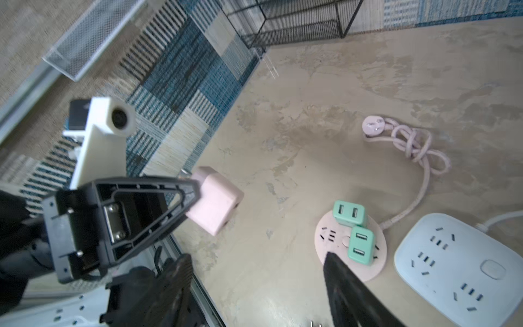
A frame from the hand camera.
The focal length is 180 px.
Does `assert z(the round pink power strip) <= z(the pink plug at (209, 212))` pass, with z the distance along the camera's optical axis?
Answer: No
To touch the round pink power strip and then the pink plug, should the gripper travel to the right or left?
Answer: Left
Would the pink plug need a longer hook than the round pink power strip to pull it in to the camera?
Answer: No
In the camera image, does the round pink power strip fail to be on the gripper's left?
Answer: Yes
